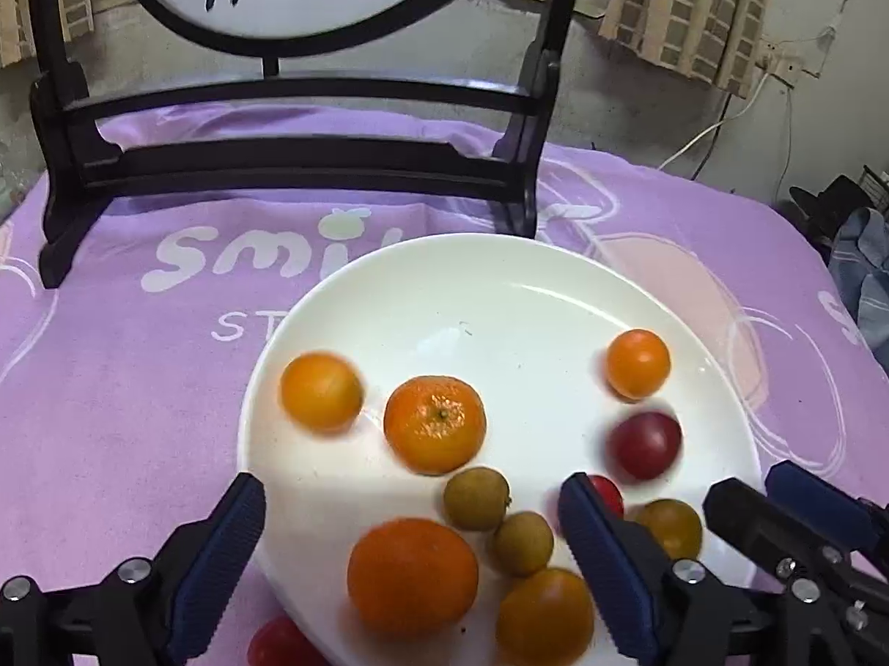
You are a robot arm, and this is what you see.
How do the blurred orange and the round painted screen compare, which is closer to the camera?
blurred orange

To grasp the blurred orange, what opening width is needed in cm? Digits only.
3.7

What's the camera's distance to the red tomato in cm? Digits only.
13.1

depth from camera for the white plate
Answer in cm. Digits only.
25.8

